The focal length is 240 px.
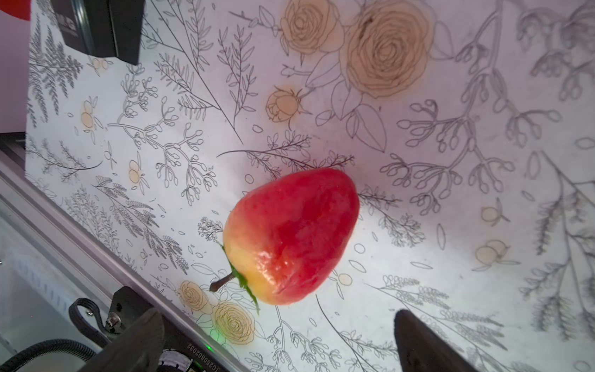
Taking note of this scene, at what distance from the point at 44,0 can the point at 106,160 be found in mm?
115

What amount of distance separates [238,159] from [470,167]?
12.7cm

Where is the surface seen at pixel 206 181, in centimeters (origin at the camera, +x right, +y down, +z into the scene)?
(-6.6, -0.3, 16.5)

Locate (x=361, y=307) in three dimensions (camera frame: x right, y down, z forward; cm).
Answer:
(4.1, 7.4, 15.7)

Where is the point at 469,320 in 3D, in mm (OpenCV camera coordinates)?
(96, 70, 140)

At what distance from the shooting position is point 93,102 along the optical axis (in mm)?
175

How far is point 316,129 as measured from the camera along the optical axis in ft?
0.445

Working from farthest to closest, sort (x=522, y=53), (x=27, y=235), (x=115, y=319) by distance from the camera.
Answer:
1. (x=27, y=235)
2. (x=115, y=319)
3. (x=522, y=53)

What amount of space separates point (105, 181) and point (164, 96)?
0.102 meters

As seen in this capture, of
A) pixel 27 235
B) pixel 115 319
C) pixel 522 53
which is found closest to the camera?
pixel 522 53

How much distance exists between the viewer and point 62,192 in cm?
21.6

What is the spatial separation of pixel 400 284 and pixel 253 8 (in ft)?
0.557

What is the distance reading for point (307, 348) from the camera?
18.0 cm

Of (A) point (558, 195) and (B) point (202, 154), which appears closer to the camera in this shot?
(A) point (558, 195)

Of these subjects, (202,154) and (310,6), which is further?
(202,154)

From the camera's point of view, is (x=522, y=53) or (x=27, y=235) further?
(x=27, y=235)

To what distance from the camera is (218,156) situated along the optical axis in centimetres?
15.7

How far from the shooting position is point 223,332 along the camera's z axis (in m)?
0.202

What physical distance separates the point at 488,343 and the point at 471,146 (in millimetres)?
106

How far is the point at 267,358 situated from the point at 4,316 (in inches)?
17.82

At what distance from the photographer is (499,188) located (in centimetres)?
12.0

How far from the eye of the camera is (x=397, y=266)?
0.471 feet

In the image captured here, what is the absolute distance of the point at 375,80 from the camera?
0.397 ft
